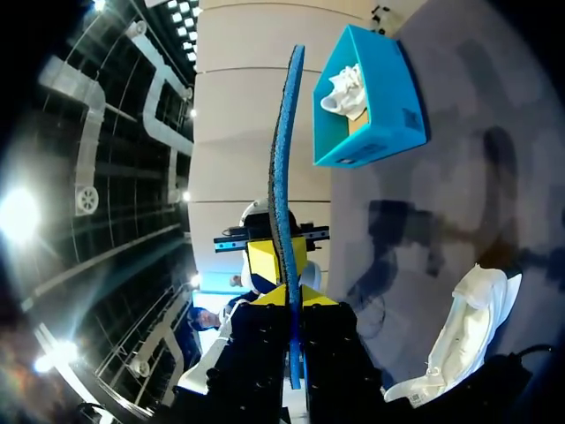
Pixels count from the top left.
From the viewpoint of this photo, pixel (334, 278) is 0.8 meters away.
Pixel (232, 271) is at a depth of 1.9 meters.
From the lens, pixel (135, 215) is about 3.4 meters away.
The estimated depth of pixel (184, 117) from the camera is 4.5 meters.
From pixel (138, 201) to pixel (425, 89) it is 5.4 meters.
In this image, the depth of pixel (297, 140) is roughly 1.8 meters.
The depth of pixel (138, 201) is 3.5 meters.
